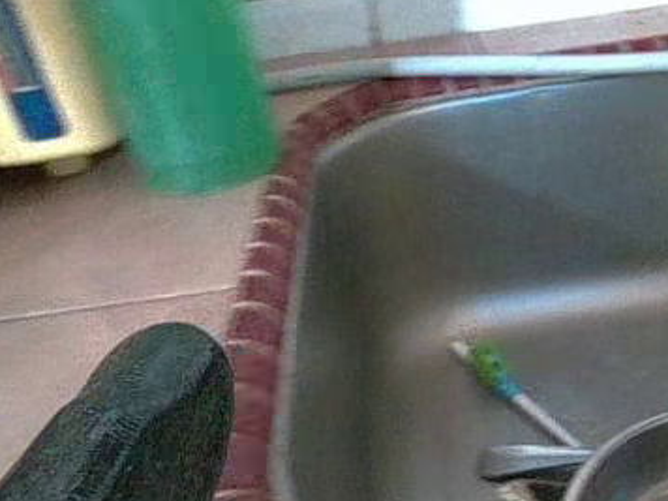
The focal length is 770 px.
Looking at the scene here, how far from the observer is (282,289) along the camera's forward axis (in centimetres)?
25.2

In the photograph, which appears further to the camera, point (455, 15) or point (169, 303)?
point (455, 15)

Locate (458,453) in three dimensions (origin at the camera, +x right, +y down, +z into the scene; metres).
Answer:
(0.062, 0.101, 0.365)

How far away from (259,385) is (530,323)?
26.4cm

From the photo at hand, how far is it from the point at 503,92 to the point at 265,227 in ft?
0.564

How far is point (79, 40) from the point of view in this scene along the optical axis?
0.300 metres

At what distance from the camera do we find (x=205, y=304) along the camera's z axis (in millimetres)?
240

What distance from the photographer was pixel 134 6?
282mm

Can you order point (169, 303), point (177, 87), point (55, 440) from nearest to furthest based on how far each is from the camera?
1. point (55, 440)
2. point (169, 303)
3. point (177, 87)

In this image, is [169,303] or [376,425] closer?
[169,303]

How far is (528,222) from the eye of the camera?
1.376ft

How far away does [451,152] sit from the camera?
1.313ft

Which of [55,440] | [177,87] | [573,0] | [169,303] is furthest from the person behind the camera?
[573,0]

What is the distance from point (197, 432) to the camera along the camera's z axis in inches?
3.43

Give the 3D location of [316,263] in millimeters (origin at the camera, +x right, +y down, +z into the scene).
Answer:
(-6, 6, 295)

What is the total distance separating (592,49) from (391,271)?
15.7cm

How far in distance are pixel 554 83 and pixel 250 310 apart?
22.9 centimetres

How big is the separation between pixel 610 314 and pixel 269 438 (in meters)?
0.299

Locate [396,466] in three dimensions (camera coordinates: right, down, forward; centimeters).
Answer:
(2.9, 10.0, 34.0)

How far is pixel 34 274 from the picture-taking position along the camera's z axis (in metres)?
0.281

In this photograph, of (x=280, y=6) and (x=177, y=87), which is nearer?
(x=177, y=87)

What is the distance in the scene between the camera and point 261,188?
1.033 feet

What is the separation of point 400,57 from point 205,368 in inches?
13.09
